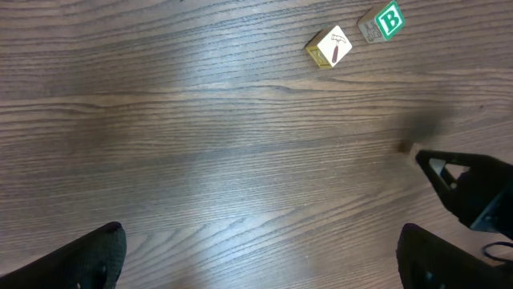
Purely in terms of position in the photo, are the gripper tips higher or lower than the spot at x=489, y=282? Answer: higher
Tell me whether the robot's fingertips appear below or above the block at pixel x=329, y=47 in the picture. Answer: below
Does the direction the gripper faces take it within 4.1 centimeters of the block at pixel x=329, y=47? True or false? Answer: false
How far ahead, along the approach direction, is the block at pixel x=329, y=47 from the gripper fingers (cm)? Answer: roughly 21.1 centimeters
